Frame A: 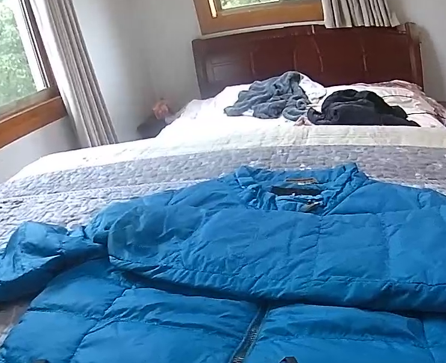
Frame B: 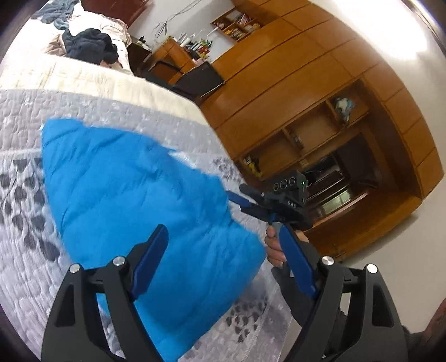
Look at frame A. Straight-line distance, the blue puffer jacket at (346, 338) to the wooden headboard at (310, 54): 9 ft.
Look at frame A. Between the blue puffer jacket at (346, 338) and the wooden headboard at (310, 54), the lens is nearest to the blue puffer jacket.
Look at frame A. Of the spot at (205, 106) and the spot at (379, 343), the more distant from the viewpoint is the spot at (205, 106).
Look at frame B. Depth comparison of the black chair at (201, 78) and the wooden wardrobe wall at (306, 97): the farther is the black chair.
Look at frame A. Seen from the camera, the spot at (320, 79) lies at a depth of 9 ft.
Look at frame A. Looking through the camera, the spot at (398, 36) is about 8 ft away.
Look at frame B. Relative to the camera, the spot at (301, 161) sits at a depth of 6 ft.
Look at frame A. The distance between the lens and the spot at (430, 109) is 7 ft.
